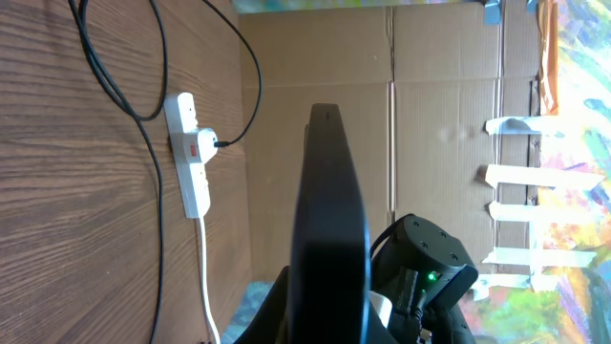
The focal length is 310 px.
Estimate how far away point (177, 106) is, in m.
0.456
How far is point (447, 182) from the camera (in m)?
0.911
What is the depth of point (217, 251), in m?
0.664
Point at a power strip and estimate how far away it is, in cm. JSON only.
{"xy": [194, 139], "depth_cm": 46.2}
